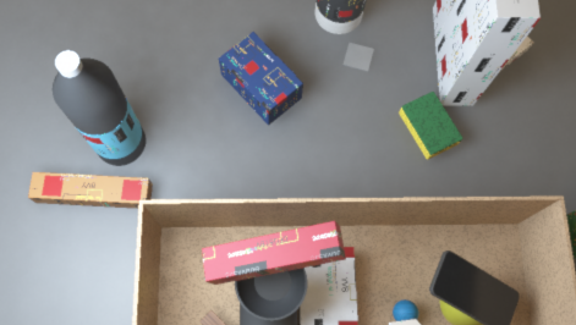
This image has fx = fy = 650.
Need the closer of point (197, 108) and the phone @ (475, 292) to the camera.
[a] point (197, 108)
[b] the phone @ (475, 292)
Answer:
b
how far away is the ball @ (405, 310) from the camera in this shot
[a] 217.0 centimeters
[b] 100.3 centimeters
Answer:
b
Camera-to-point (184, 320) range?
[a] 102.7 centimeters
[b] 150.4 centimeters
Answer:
a
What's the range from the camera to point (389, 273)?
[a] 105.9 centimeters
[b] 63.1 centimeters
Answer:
a
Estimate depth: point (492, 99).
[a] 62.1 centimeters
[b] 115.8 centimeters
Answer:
b
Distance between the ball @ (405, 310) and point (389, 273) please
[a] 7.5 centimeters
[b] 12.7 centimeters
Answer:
a
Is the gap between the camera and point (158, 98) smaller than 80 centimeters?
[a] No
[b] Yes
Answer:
a
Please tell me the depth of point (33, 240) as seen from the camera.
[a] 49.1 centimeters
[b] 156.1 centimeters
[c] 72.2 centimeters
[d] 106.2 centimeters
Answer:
d
